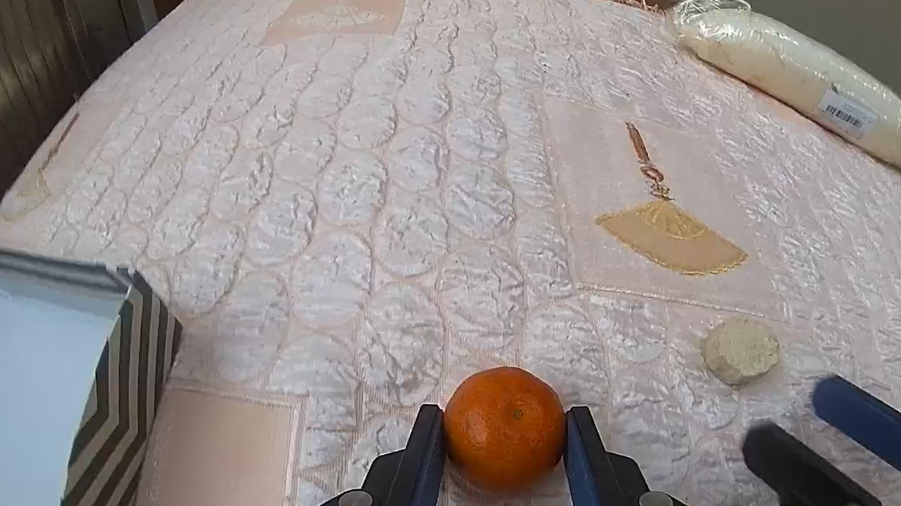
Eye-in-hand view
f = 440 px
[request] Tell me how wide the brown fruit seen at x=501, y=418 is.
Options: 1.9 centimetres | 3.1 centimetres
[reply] 3.1 centimetres
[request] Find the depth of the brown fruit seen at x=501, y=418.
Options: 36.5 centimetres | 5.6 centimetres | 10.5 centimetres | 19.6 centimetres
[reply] 10.5 centimetres
